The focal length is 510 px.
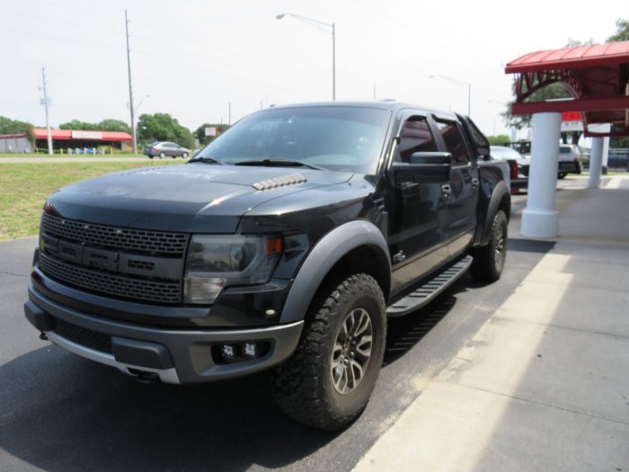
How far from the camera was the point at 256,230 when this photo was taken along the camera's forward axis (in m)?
2.24

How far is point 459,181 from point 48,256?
10.7 feet

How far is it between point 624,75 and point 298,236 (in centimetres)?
953

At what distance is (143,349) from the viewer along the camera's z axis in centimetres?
217

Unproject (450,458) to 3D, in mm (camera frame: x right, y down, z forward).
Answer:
(675, 1101, 2525)

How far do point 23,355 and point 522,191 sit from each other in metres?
16.9

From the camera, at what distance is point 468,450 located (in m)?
2.59

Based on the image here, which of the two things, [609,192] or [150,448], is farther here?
[609,192]

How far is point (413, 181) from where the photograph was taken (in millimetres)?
3256

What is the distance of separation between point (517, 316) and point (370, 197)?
7.92 feet

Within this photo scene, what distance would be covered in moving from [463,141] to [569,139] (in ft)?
214

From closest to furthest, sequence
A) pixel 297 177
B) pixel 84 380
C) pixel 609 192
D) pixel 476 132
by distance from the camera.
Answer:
1. pixel 297 177
2. pixel 84 380
3. pixel 476 132
4. pixel 609 192

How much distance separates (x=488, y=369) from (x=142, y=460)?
229 centimetres

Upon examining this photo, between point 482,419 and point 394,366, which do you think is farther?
point 394,366

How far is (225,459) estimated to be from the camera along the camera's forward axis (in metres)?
2.52

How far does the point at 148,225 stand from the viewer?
227 cm

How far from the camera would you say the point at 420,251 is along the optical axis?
3.70 meters

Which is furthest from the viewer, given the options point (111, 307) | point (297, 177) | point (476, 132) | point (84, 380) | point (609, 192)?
point (609, 192)

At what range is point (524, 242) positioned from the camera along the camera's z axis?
835cm

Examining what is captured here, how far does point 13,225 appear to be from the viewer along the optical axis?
9195 mm

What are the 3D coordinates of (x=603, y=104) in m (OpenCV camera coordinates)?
(4.89, -2.22, 8.61)

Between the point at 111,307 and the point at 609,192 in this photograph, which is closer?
the point at 111,307

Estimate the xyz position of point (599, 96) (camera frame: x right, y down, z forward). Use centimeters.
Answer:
(562, -274, 1002)
